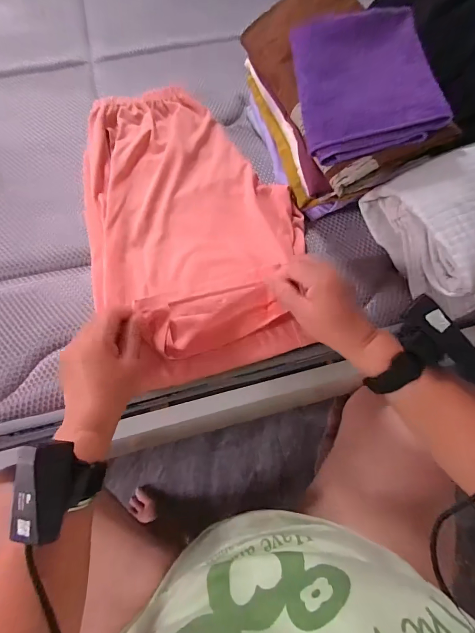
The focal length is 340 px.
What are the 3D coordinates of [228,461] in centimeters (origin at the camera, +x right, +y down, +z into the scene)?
(-2.2, 35.3, 81.2)

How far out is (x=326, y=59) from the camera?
0.37m

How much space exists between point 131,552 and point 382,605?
0.30 meters

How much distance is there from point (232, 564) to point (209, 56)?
0.72m

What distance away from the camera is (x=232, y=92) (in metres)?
0.57

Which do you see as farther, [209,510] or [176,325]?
[209,510]

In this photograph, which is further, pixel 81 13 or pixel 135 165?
pixel 81 13

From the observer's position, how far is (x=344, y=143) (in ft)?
1.20

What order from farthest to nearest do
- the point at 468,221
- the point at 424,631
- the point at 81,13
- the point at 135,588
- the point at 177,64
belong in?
the point at 81,13 > the point at 177,64 > the point at 135,588 > the point at 468,221 > the point at 424,631

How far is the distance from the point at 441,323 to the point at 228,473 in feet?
2.17

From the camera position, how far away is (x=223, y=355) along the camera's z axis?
1.282ft

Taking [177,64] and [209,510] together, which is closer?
[177,64]

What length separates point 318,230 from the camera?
1.483 feet

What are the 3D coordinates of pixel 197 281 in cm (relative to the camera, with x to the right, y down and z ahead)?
(-5.0, -4.4, 41.6)

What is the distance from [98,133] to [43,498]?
0.48 m

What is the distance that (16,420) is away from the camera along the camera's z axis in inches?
14.94

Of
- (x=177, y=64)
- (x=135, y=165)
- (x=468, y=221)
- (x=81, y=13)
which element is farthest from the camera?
(x=81, y=13)

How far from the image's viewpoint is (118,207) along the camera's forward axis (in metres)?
0.45

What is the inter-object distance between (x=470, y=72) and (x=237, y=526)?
634 millimetres

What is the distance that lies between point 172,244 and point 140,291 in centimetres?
8.0

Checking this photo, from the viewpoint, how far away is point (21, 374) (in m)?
0.38

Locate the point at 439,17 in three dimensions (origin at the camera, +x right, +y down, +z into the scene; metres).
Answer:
(0.255, -0.378, 0.430)

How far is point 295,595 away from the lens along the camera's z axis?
0.28m
